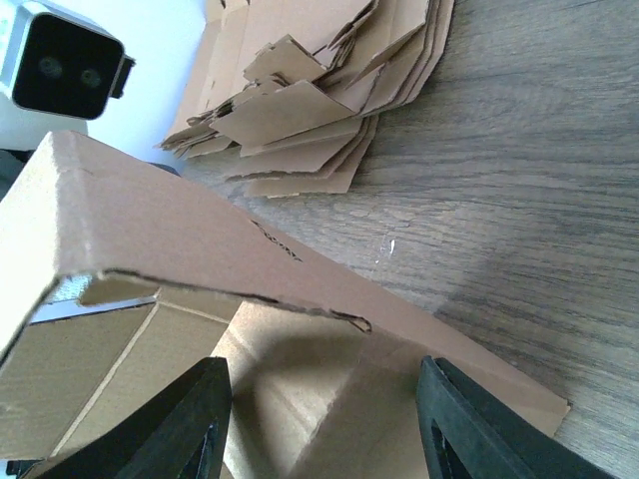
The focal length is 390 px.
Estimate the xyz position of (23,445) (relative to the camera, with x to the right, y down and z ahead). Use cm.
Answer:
(-11.9, 8.4, 15.7)

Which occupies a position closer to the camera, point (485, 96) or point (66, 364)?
point (66, 364)

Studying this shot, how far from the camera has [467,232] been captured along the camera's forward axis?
0.870 feet

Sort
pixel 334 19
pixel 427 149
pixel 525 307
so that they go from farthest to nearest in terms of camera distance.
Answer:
pixel 334 19 > pixel 427 149 > pixel 525 307

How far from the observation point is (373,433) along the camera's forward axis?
0.099m

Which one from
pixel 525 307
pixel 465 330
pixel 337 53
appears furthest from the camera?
pixel 337 53

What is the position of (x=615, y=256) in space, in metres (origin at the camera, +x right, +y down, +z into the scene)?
(0.155, 0.009, 0.201)

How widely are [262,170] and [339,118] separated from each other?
0.301 feet

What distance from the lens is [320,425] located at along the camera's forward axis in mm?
86

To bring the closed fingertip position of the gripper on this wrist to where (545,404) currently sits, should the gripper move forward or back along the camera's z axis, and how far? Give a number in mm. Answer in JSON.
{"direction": "forward", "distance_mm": 82}

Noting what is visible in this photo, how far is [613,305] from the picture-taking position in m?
0.195

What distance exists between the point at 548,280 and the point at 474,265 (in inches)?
1.78

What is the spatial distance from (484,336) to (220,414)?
0.191 metres

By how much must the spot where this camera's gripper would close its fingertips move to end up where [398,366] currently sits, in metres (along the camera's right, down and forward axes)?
(0.019, -0.002, 0.003)

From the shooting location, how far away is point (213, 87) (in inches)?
23.77

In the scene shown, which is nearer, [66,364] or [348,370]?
[348,370]

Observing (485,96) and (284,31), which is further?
(284,31)

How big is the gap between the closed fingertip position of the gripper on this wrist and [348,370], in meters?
0.011

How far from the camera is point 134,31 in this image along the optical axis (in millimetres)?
675

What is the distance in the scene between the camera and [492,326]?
236 mm

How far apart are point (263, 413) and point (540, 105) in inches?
10.17

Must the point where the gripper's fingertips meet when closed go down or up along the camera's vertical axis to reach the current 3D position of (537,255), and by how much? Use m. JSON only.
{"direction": "up", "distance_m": 0.025}

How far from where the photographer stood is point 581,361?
19.8cm

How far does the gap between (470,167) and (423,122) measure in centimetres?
6.6

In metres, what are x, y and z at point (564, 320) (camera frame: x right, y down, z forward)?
(0.134, 0.044, 0.209)

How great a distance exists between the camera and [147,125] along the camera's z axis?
0.712 m

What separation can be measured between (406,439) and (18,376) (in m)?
0.140
